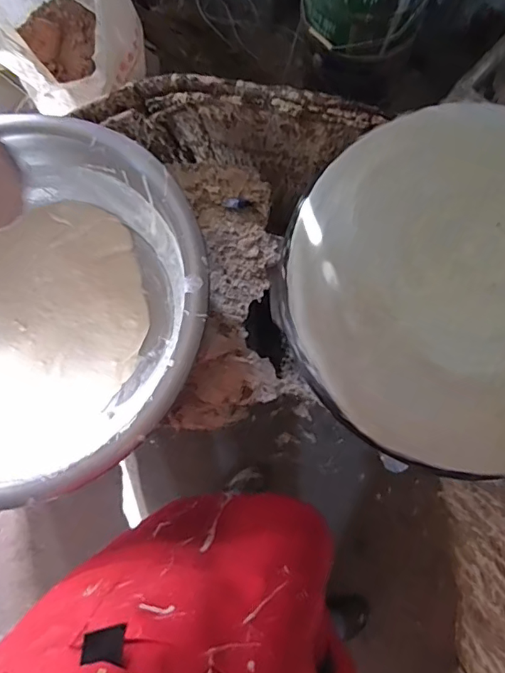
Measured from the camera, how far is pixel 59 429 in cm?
79.0

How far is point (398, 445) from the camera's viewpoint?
0.493m

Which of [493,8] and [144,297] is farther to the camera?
[493,8]

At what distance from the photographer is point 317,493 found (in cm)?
137.1

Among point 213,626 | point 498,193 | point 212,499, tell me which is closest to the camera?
point 213,626

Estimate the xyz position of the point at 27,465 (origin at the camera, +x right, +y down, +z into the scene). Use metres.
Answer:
(-0.338, 0.193, 0.785)

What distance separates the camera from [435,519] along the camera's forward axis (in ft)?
4.290

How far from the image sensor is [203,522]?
27.83 inches

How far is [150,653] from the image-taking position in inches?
16.03

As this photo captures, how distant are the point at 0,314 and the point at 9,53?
46.2cm

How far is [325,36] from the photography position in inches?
44.28

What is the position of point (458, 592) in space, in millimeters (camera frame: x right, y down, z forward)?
(509, 629, 1263)

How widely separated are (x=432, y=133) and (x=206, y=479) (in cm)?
106.5

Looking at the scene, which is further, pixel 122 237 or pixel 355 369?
pixel 122 237

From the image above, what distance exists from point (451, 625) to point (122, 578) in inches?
42.13

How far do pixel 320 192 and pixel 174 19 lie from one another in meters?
0.996

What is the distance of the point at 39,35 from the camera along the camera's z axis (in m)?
1.093

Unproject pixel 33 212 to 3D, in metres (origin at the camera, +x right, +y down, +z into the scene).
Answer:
(-0.353, -0.203, 0.812)

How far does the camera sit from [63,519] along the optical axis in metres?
1.349

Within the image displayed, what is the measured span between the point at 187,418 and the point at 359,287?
37.5 centimetres

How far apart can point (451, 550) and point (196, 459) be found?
68.7 centimetres

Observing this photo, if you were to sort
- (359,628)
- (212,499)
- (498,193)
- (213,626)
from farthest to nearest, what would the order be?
(359,628) > (212,499) > (498,193) > (213,626)

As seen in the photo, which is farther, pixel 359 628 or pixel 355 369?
pixel 359 628
